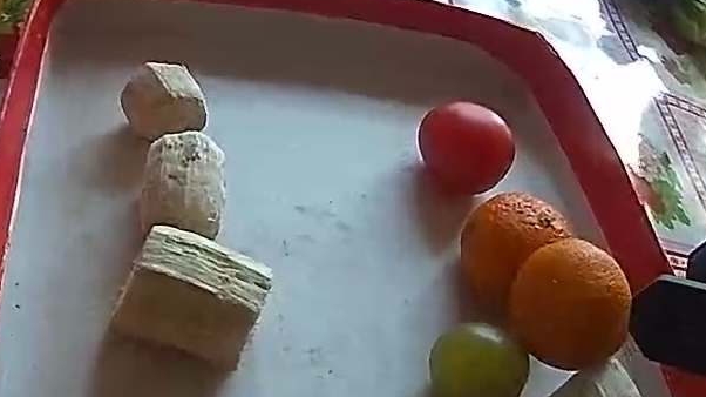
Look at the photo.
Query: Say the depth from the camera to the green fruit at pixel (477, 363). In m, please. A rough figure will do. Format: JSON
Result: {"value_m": 0.18}
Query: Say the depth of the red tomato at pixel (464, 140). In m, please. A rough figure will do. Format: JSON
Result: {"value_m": 0.23}
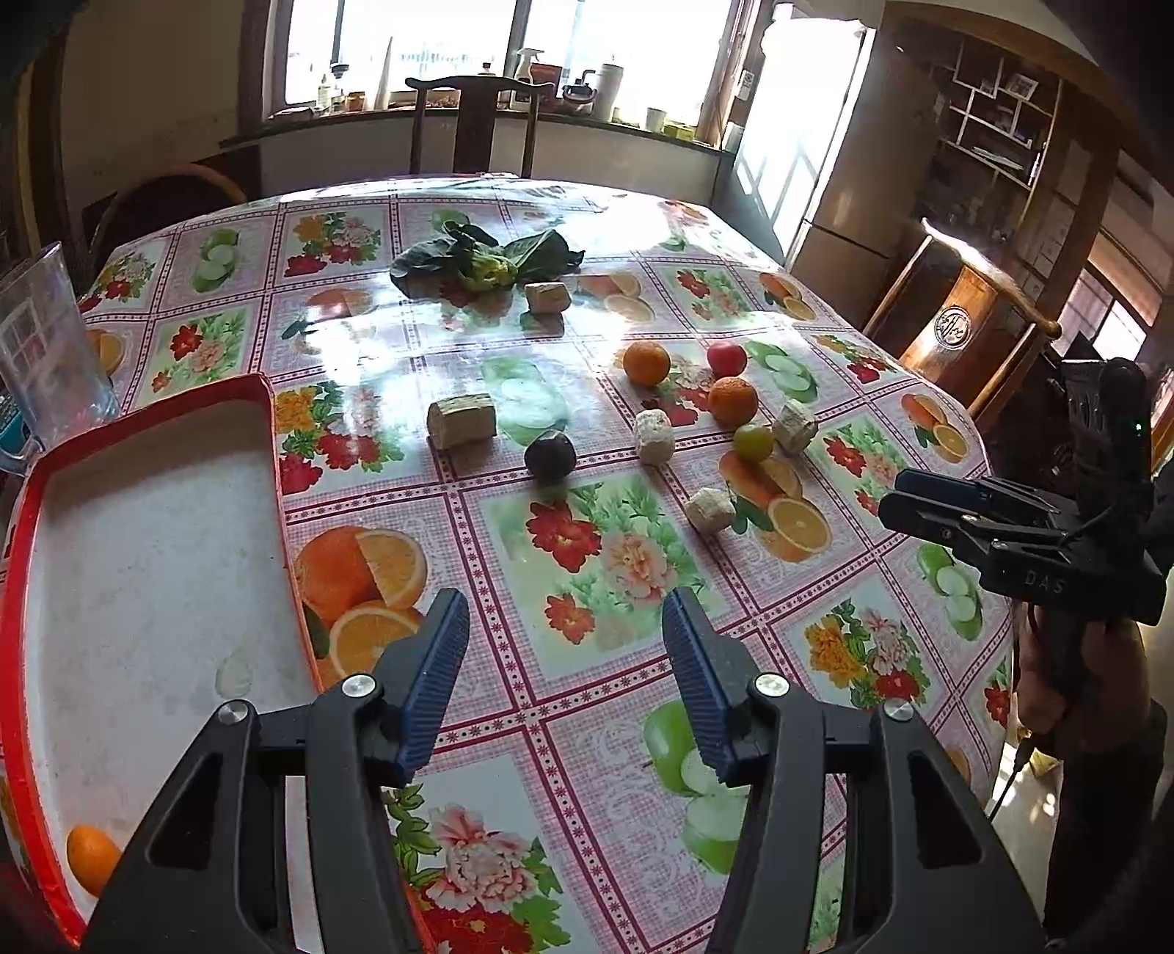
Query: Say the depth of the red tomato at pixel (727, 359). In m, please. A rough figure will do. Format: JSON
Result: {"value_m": 0.34}
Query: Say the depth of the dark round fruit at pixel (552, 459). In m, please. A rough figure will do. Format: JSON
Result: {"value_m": 0.24}
